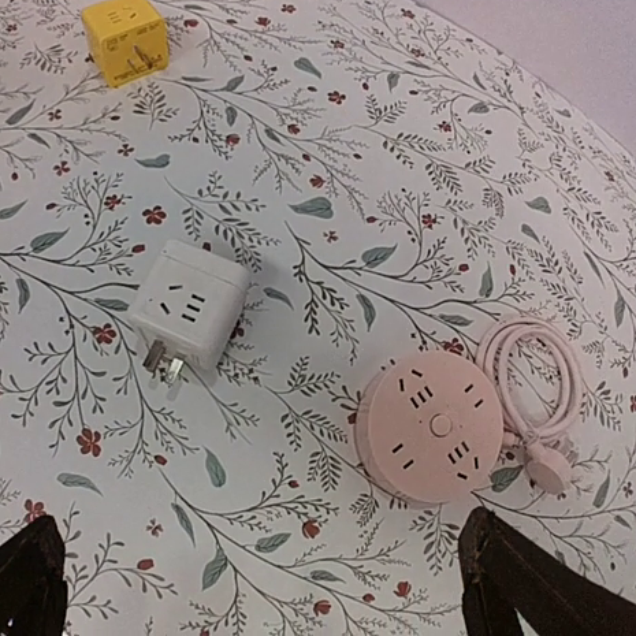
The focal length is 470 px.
In a list sorted by increasing x-coordinate, would an object exactly at the image centre come after or before the white cube adapter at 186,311?
Answer: after
Stitching this image onto the left end of a panorama, would the white cube adapter sit nearer the stitch line than the far edge?
Answer: no
Which answer, left or right, is the true side of the gripper where the yellow cube at 125,26 sits in the camera view?
Answer: left
